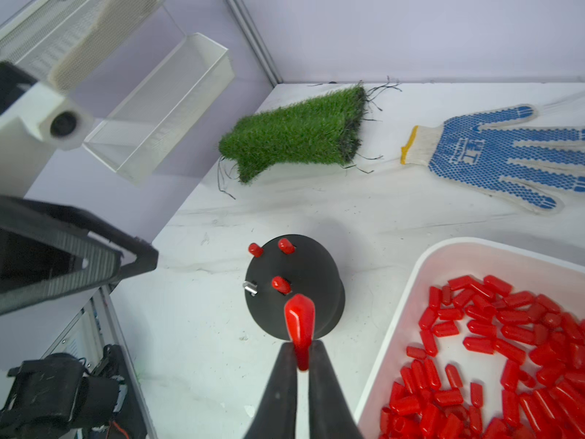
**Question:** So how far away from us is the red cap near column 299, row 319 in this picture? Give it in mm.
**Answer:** 91

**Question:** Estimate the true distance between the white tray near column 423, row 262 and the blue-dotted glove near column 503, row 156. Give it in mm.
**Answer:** 204

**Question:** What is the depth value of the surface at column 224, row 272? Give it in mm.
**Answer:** 468

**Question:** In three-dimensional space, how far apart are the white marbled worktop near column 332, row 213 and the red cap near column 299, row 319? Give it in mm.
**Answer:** 333

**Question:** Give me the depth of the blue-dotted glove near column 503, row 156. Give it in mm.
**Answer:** 319

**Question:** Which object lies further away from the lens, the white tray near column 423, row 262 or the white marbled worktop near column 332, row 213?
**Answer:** white marbled worktop

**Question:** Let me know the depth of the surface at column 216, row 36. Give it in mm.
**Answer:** 643

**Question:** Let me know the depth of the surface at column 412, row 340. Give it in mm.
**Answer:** 269

